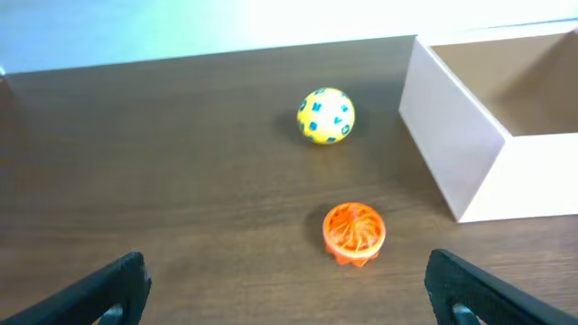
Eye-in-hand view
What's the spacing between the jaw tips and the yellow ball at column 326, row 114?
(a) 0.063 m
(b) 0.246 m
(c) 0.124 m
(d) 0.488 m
(b) 0.246 m
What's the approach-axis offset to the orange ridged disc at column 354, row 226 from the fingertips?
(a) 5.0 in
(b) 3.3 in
(a) 5.0 in
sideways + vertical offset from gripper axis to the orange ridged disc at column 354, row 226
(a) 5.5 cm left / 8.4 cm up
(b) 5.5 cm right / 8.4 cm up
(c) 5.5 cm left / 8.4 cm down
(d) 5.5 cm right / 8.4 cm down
(d) 5.5 cm right / 8.4 cm down
